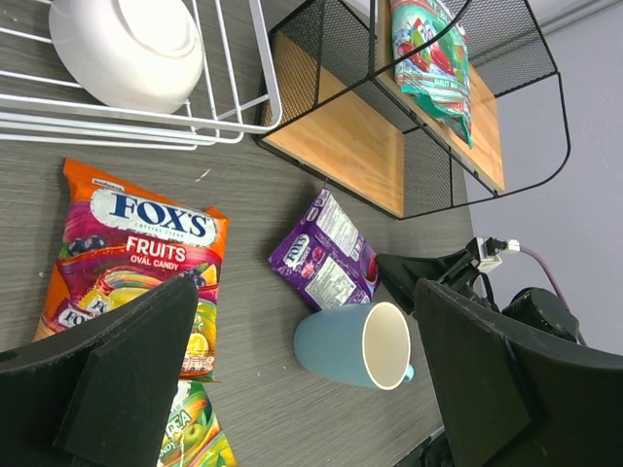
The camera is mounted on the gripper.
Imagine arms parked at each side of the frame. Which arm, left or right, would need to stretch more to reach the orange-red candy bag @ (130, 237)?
right
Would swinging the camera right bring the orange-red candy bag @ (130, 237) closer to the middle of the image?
no
